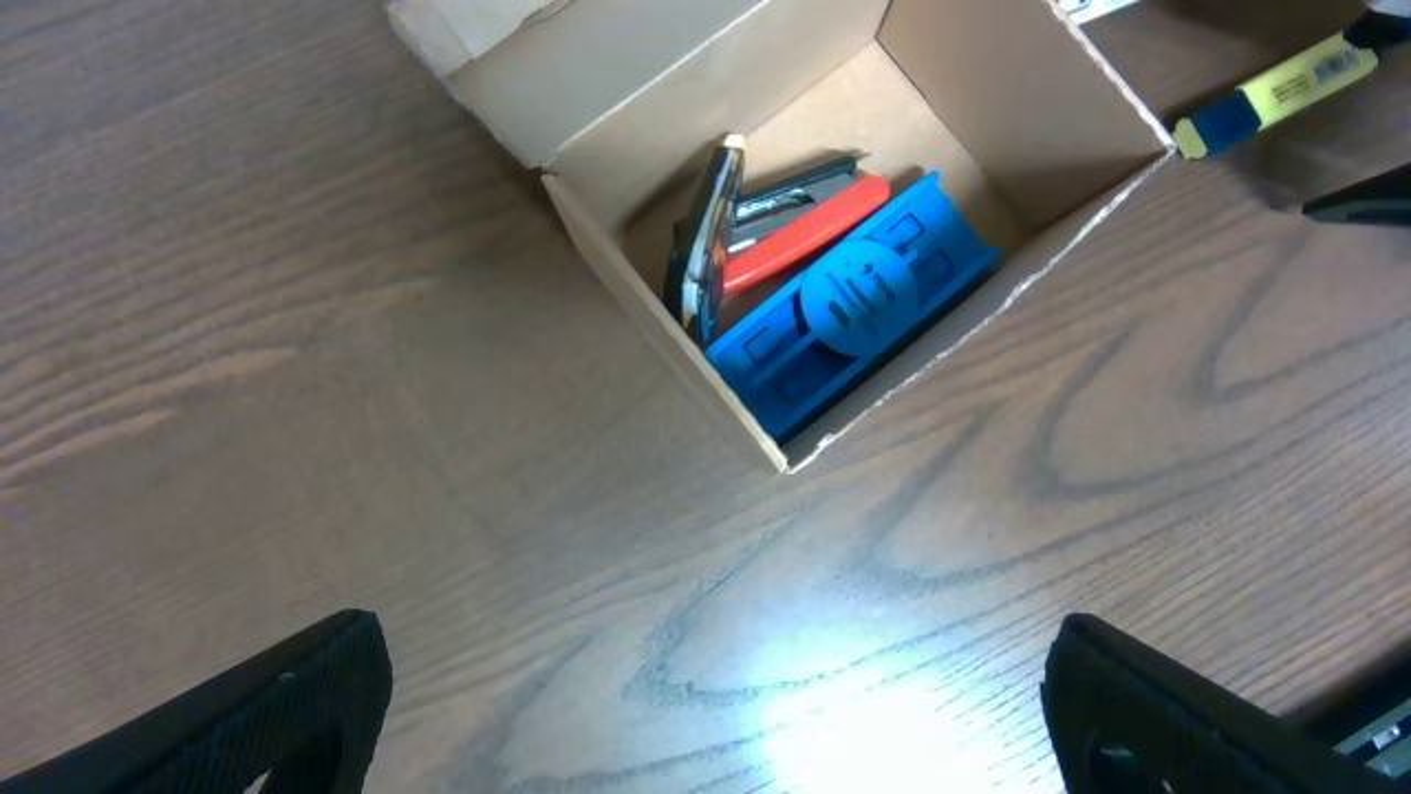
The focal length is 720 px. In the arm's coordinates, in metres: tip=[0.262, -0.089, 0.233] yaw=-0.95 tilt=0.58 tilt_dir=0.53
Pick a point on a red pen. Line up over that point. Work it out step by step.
Red pen: at (845, 210)
Spot straight below the gripper: (679, 534)
Error right in the picture ~ 0.074 m
Error up in the picture ~ 0.150 m
Picture right, in the arm's axes = (cos(yaw), sin(yaw)) = (cos(-0.95), sin(-0.95)) = (0.582, -0.813)
Picture up, in the arm's axes = (-sin(yaw), cos(yaw)) = (0.813, 0.582)
Move = error right * picture right + error up * picture up = 0.074 * (0.582, -0.813) + 0.150 * (0.813, 0.582) = (0.165, 0.027) m
Target = tip + move = (0.262, -0.089) + (0.165, 0.027) = (0.427, -0.062) m
Length of the move = sqrt(0.165**2 + 0.027**2) = 0.167 m
Lined up before the move (within 0.02 m)? 0.167 >= 0.02, so no
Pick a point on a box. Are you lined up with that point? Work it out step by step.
Box: at (962, 87)
Spot straight below the gripper: (679, 534)
Error right in the picture ~ 0.129 m
Error up in the picture ~ 0.208 m
Picture right, in the arm's axes = (cos(yaw), sin(yaw)) = (cos(-0.95), sin(-0.95)) = (0.582, -0.813)
Picture up, in the arm's axes = (-sin(yaw), cos(yaw)) = (0.813, 0.582)
Move = error right * picture right + error up * picture up = 0.129 * (0.582, -0.813) + 0.208 * (0.813, 0.582) = (0.244, 0.016) m
Target = tip + move = (0.262, -0.089) + (0.244, 0.016) = (0.506, -0.073) m
Length of the move = sqrt(0.244**2 + 0.016**2) = 0.245 m
Lined up (within 0.02 m)? 0.245 >= 0.02, so no
